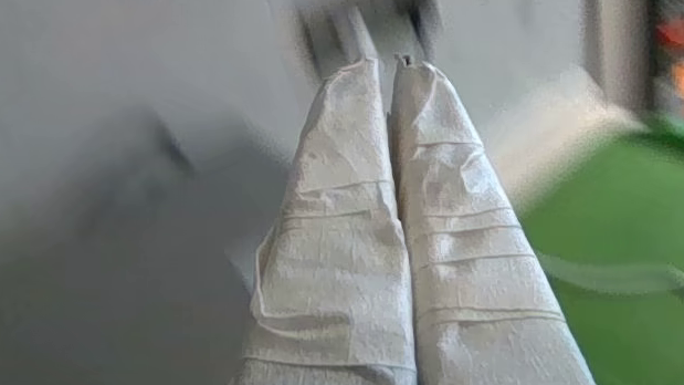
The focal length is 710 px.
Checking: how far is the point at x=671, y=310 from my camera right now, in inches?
29.4 inches
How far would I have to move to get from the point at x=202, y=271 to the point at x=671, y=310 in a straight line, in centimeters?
49.9 centimeters
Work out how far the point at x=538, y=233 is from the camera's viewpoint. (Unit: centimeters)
84.8 centimeters
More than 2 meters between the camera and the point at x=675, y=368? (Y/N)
N
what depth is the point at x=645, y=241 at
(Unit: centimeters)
81.6 centimeters
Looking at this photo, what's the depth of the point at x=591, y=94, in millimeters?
1038 millimeters
